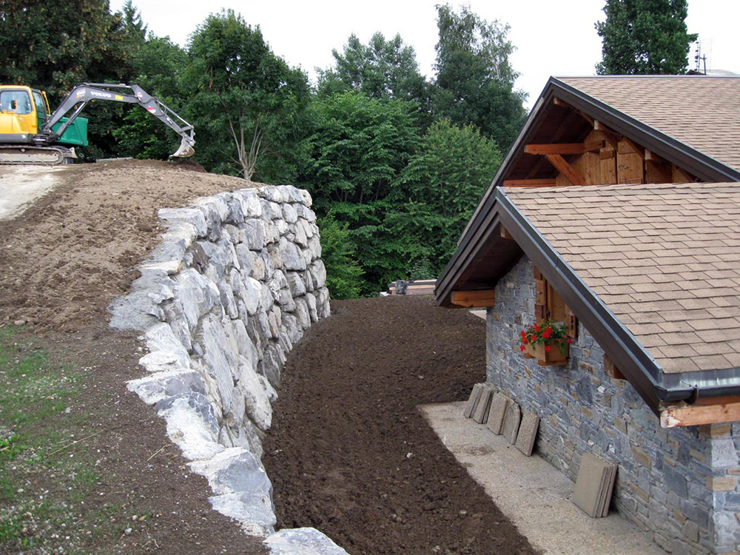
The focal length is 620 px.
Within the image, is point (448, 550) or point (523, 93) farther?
point (523, 93)

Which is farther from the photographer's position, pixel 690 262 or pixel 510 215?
pixel 510 215

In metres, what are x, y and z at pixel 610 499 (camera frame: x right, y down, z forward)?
(2.52, 2.33, 6.48)

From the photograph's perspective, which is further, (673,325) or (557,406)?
(557,406)

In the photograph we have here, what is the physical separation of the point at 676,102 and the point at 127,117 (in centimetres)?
2249

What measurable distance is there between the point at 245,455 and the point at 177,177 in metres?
9.83

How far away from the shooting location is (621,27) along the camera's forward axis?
27781 mm

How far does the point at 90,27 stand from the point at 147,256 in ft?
69.7

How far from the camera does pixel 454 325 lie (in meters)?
15.9

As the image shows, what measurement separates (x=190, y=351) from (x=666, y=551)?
5414 millimetres

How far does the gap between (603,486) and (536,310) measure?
2532 mm

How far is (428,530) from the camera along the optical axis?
6.50 m

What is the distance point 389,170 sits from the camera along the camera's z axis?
29.0 metres

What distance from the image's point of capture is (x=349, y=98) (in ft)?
97.8

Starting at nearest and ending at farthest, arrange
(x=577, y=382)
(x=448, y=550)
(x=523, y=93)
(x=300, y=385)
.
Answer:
(x=448, y=550), (x=577, y=382), (x=300, y=385), (x=523, y=93)

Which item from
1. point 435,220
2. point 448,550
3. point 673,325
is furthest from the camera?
point 435,220

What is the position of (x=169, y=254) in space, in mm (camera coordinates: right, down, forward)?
(-2796, -315, 8633)

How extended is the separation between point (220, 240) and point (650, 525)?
8.01 meters

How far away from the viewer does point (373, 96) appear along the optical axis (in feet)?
122

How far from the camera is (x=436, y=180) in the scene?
97.2 ft

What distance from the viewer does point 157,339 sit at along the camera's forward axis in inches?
266

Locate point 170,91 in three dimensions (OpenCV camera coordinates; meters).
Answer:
(-7.84, -7.32, 24.30)

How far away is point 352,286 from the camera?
24656mm
